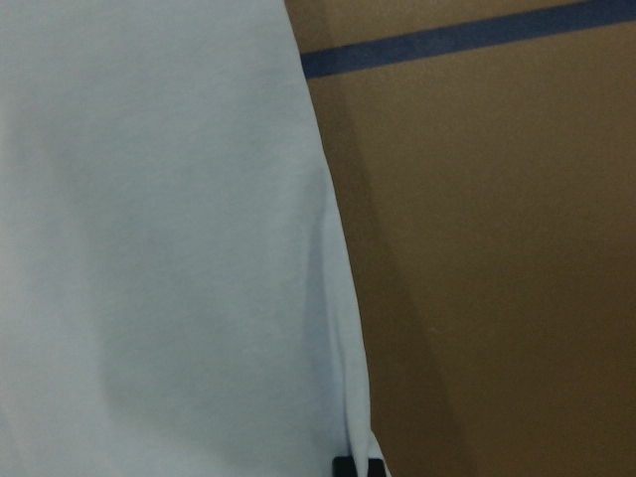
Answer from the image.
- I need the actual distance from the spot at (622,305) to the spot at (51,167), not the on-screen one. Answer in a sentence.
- The vector from the spot at (622,305) to the spot at (51,167) has a length of 21.3 centimetres.
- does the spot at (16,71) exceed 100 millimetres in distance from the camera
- Yes.
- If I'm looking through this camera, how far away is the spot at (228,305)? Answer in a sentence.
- The distance from the camera to the spot at (228,305) is 16.7 centimetres.
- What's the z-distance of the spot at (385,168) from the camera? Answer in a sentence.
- Looking through the camera, the spot at (385,168) is about 16.6 centimetres away.
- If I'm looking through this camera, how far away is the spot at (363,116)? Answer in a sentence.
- The spot at (363,116) appears at a camera distance of 16.7 centimetres.
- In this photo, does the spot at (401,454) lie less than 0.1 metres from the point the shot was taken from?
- No.
